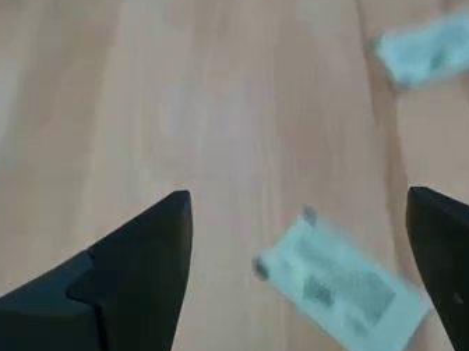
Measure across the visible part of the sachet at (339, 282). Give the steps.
Actual span ≈ 6.2 cm
Opposite edges: (283, 233), (408, 343)
Span in the image = √((408 − 283)² + (343 − 233)²) = 167 px
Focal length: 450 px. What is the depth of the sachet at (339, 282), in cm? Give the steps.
Depth = focal length × actual span / span in the image = 450 × 6.2 / 167 = 16.7 cm
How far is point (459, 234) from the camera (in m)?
0.083
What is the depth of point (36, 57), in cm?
25.3
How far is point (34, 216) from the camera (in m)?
0.204
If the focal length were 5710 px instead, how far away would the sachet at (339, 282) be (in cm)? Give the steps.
Depth = focal length × actual span / span in the image = 5710 × 6.2 / 167 = 212.0 cm
